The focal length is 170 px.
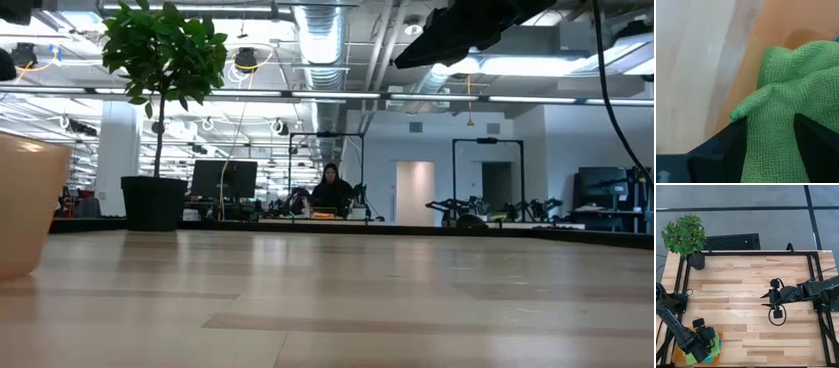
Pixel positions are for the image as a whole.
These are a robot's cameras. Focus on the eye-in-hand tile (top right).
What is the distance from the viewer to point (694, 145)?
0.562ft

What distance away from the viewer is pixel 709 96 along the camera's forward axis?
0.538 ft

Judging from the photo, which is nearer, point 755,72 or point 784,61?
point 784,61

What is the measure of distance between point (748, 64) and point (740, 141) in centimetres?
8.7

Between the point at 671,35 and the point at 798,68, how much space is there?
134 mm

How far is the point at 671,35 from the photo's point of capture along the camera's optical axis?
0.553 feet

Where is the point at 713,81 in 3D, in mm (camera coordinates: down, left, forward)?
(-10, 33, 162)

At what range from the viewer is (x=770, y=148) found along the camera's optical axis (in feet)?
0.349

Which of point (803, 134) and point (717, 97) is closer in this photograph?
point (803, 134)

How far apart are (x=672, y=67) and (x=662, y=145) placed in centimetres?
8.4

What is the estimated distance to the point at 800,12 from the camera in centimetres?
14.1

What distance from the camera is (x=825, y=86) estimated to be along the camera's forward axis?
9.2 cm

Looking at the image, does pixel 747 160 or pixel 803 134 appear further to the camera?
pixel 747 160

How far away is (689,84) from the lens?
0.550 ft

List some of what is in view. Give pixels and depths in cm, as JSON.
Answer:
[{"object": "orange tray", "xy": [794, 25], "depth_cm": 14.2}]

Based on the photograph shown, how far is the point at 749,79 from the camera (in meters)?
0.154

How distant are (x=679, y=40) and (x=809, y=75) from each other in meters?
0.132

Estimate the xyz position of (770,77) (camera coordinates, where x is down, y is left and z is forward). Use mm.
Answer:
(-9, -15, 105)
